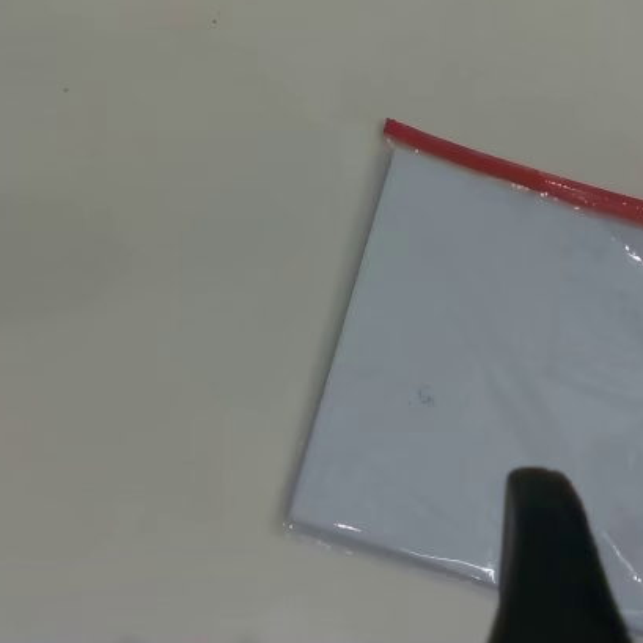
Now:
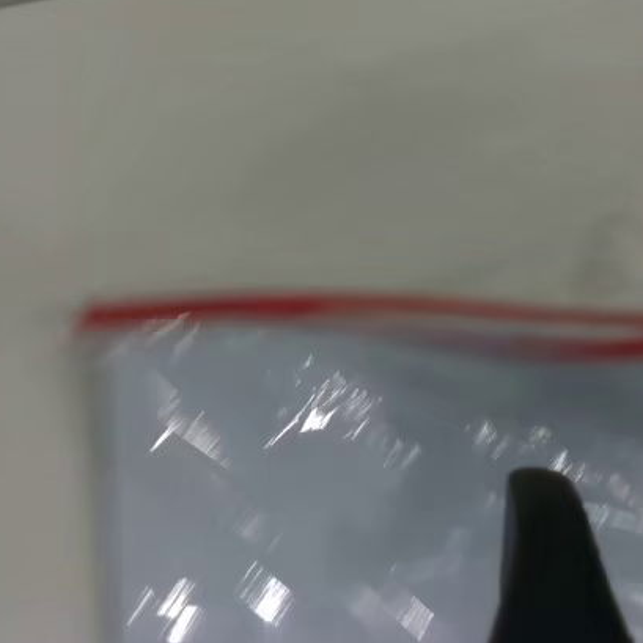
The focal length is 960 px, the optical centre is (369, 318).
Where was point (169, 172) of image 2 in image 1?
[437, 82]
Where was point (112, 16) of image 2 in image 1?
out of view
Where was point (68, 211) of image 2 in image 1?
[356, 100]
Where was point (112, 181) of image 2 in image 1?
[392, 83]
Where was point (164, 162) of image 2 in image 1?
[434, 74]
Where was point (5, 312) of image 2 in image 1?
[300, 167]
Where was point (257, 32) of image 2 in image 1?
out of view
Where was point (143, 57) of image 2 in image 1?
out of view
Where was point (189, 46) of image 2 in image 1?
out of view
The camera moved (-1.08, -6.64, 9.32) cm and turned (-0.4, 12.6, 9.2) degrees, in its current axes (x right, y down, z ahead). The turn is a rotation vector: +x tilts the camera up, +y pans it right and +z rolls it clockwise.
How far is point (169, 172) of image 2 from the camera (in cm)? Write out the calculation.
Same point in image 1: (437, 82)
Lens distortion: small
With the camera's turn undone = (437, 82) rotated by (0.4, -12.6, -9.2) degrees = (185, 81)
Disparity in y = 81 - 172 = -91 px
Pixels from centre = 81 - 318 = -237 px
Depth = (focal length · move down - pixels from centre · move ahead) / disparity = (960 · (-6.64) - (-237) · 9.32) / (-91) = (-6374.4 - (-2208.84)) / (-91) = -4165.56 / (-91) = 45.8 cm
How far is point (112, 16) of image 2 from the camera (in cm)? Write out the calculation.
Same point in image 1: out of view, so can't triangulate
Depth by eye ≈ 48.4 cm
